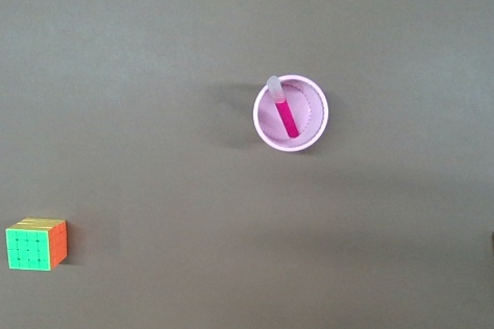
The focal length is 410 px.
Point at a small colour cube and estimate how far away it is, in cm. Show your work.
Position in the image: (36, 239)
Edges: (36, 218), (36, 270)
Size in pixels = 270 − 218 = 52 px
Actual size ≈ 7.7 cm
Depth = focal length × actual size / size in pixels = 410 × 7.7 / 52 = 60.7 cm
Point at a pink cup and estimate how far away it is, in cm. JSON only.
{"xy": [270, 124], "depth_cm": 57.1}
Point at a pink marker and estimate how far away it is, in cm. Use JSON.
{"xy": [277, 94], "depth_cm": 47.2}
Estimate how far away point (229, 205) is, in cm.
60.6
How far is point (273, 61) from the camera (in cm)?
55.8
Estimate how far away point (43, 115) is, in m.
0.57
